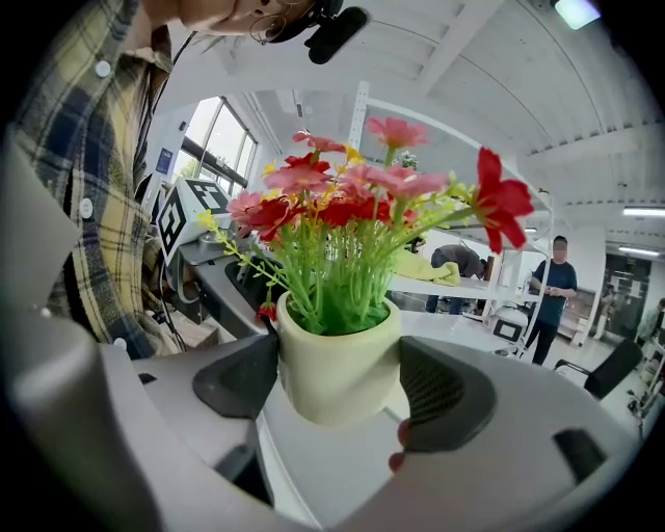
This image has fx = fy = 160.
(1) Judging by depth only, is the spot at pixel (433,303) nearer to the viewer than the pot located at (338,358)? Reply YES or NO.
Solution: NO
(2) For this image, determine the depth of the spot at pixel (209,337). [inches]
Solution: 45.6 inches
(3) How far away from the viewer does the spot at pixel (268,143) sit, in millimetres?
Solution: 5589 millimetres
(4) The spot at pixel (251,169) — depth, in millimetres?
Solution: 5477 millimetres
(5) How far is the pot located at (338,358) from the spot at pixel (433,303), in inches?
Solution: 96.6 inches
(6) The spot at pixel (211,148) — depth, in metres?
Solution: 3.191 metres
